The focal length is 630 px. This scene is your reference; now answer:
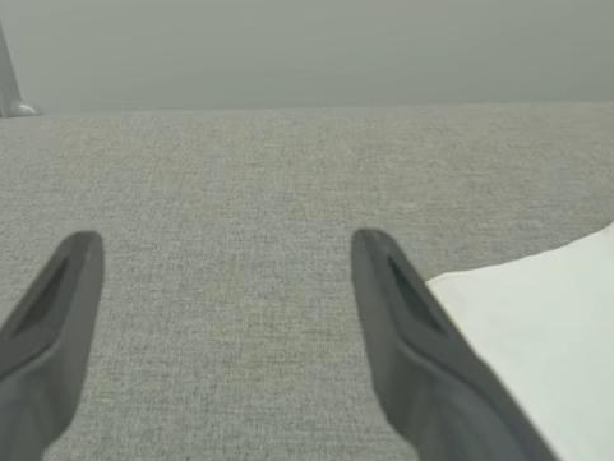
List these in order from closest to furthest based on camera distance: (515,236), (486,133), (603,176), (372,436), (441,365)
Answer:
(441,365), (372,436), (515,236), (603,176), (486,133)

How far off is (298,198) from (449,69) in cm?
37.9

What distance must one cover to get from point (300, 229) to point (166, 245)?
5.9 centimetres

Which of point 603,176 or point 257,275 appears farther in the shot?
point 603,176

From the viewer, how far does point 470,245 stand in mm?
269

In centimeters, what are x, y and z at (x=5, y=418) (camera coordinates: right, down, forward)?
(-3.4, 2.1, 6.6)

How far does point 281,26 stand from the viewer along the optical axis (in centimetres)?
58.9

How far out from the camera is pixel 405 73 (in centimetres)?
62.0

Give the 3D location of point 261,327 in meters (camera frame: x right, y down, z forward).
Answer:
(-0.017, 0.036, 0.231)

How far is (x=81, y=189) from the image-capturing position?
0.306 meters

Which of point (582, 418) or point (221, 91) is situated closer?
point (582, 418)

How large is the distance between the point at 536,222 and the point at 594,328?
0.065m

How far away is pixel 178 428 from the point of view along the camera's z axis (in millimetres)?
197

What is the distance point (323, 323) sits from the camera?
0.233 meters

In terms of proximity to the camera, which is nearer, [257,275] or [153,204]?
[257,275]

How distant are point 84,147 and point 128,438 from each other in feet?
0.677

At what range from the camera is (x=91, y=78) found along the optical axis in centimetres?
62.4

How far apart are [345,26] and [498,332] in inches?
16.89

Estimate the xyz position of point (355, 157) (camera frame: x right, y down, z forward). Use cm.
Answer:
(2.4, -3.8, 33.0)

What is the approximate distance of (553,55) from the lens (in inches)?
24.01

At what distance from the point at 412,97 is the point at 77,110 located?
352 mm

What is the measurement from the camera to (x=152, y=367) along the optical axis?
0.706 ft

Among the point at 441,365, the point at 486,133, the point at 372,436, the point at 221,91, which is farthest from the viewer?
the point at 221,91
